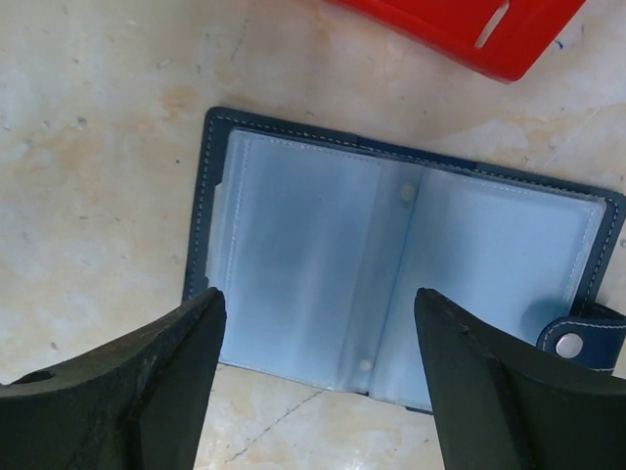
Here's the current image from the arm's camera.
Euclidean distance the surface at (625, 117) to the surface at (369, 110) (centimetres)	9.1
the surface at (33, 277) rearward offset from the surface at (284, 110) (centimetres)	3.0
the surface at (562, 337) distance from lens (centimetres)	14.2
distance from camera to the surface at (625, 117) (centimetres)	14.4
camera range to the surface at (241, 58) (centimetres)	15.7
the surface at (387, 133) range from camera (centimetres)	15.6
